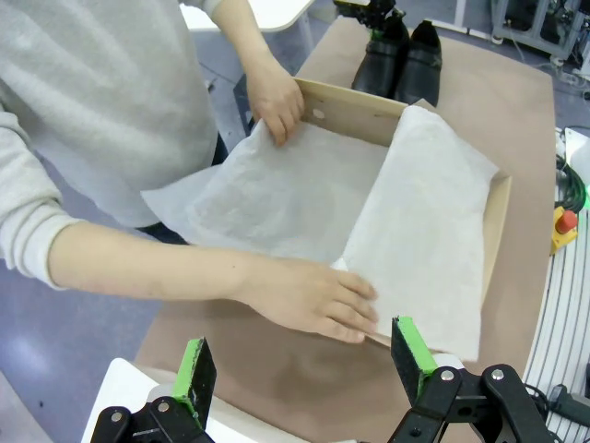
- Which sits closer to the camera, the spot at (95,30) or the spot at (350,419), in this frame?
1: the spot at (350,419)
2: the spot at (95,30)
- 2
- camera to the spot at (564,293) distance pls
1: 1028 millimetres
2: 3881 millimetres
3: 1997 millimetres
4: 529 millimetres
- 4
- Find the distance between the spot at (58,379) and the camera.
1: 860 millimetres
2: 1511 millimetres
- 2
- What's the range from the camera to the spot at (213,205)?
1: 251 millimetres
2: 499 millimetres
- 2
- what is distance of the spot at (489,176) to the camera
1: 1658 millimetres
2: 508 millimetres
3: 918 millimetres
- 2
